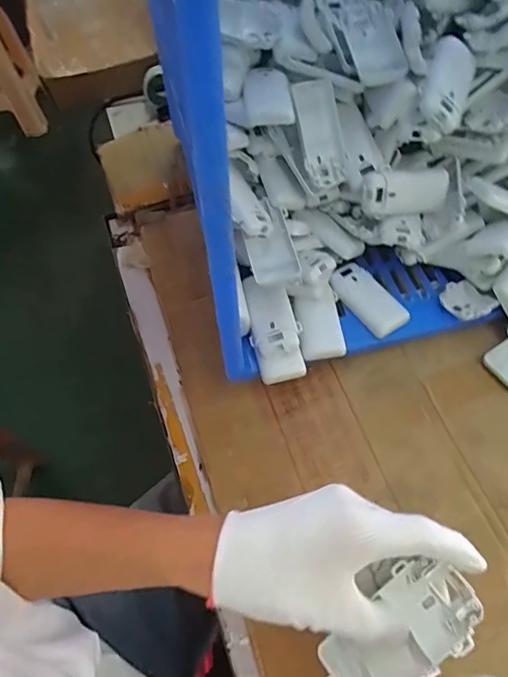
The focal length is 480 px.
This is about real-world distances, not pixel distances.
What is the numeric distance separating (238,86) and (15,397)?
6.638 ft

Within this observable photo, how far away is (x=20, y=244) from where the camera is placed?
5.867 ft

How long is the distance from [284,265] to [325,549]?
0.27 meters

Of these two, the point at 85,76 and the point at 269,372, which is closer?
the point at 269,372

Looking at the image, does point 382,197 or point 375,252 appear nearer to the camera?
point 382,197

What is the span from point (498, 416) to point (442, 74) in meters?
0.33

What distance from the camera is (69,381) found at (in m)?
2.14

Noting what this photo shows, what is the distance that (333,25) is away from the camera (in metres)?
0.45

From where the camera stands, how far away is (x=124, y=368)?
2197 mm

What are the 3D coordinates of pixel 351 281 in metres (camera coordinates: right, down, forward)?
(0.106, -0.062, 0.511)

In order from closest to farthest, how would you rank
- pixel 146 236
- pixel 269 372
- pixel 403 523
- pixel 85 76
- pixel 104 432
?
1. pixel 403 523
2. pixel 269 372
3. pixel 146 236
4. pixel 85 76
5. pixel 104 432

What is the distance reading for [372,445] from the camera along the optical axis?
45.9 cm

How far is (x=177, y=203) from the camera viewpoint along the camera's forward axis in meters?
0.65

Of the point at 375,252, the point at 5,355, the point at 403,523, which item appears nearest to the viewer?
the point at 403,523

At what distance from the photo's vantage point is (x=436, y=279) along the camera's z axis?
521 mm

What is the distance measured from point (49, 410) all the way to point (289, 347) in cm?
197.8

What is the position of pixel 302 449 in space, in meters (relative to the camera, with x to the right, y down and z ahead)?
(0.047, 0.108, 0.464)

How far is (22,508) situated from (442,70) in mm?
518

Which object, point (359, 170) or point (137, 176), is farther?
point (137, 176)

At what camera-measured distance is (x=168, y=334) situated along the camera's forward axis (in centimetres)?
55.2

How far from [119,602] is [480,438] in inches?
15.48

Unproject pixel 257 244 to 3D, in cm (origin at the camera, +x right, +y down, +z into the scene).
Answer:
(0.3, -9.3, 46.5)

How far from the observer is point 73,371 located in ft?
7.01
